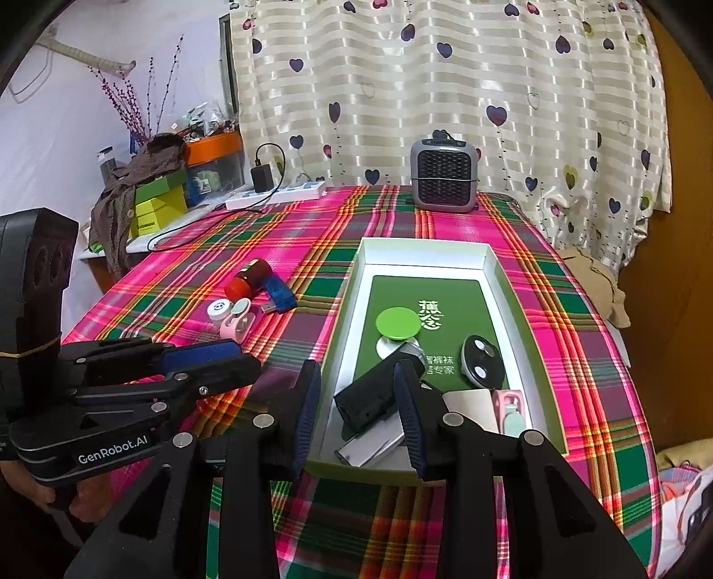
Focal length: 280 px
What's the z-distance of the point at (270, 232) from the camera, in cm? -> 44.9 centimetres.
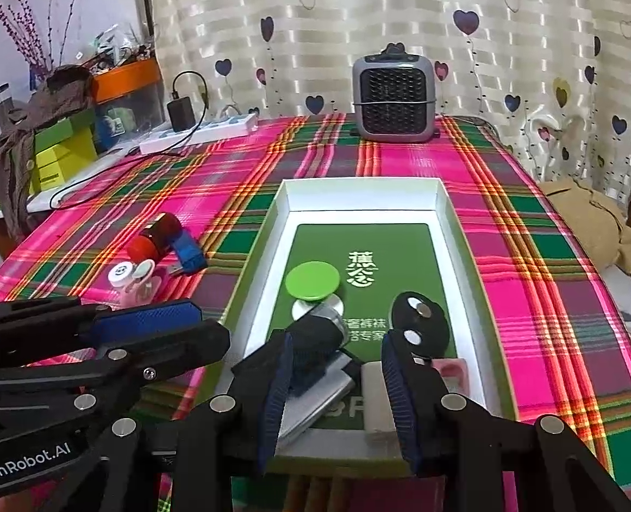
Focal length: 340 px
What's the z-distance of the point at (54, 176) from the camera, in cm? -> 59.9 centimetres.
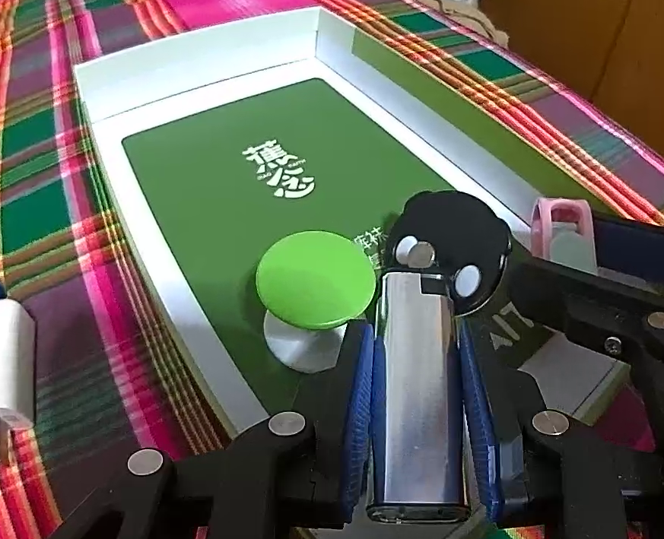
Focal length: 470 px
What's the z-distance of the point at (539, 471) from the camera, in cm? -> 6.9 centimetres.
